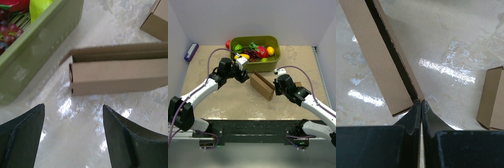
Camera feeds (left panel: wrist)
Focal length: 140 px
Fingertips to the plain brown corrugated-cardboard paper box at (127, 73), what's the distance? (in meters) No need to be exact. 0.10
